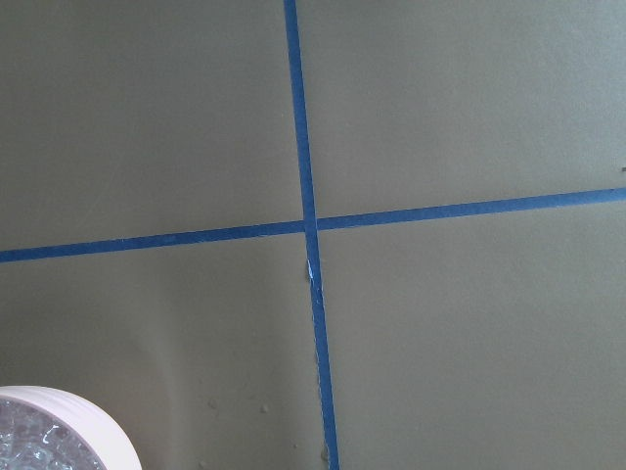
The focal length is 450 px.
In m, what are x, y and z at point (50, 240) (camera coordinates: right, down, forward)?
(-0.230, 0.006, 0.393)

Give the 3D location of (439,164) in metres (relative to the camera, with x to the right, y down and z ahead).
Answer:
(0.105, -0.057, 0.379)

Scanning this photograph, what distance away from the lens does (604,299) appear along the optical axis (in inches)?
14.63

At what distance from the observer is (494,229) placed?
1.235 feet

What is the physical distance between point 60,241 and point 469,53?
0.385m

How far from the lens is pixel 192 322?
387 mm

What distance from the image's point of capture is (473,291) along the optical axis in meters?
0.377

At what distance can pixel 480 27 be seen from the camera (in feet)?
1.240

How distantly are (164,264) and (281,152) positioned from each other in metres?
0.139

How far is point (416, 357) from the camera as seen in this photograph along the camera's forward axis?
0.378 metres

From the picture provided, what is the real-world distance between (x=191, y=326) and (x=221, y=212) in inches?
3.95

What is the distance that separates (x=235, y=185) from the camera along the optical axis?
0.386 m

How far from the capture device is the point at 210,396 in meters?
0.385

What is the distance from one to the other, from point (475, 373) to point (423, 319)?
0.204 feet

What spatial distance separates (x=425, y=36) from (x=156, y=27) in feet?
0.759

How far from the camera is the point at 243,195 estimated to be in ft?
1.266

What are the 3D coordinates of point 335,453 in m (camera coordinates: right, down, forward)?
(0.018, 0.185, 0.380)

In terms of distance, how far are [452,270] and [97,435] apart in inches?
11.43
